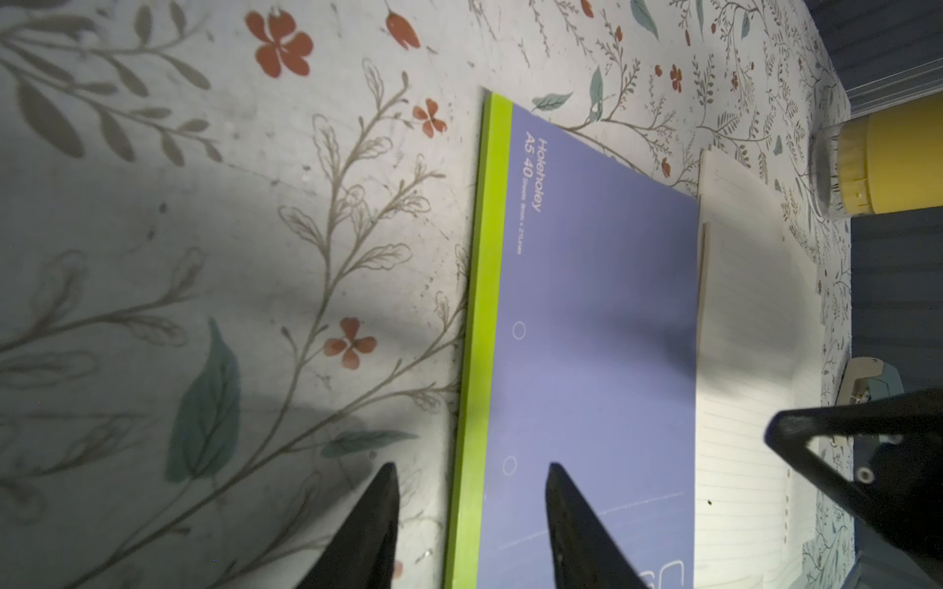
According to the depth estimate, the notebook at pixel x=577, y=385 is 15 centimeters from the camera.
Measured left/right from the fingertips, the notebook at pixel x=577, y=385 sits 5 centimeters right.
